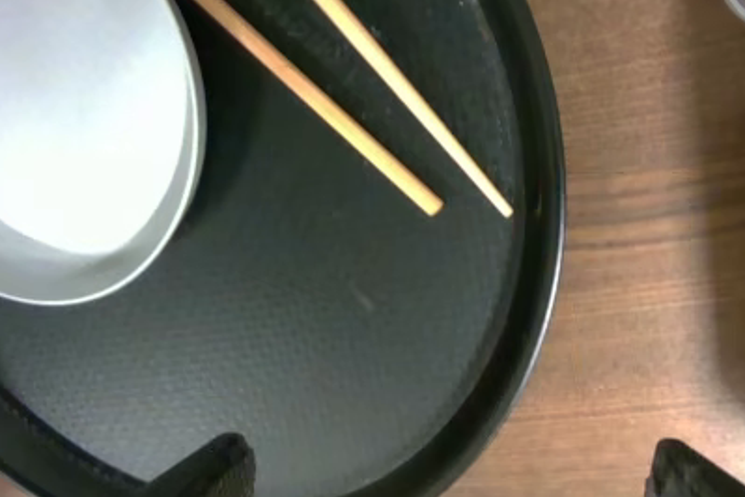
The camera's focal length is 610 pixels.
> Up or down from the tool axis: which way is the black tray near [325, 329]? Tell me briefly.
It's down in the gripper's frame.
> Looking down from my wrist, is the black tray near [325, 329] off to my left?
Yes.
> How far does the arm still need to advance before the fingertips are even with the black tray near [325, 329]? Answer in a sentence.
The approach-axis offset between the TCP and the black tray near [325, 329] is 16.2 centimetres.
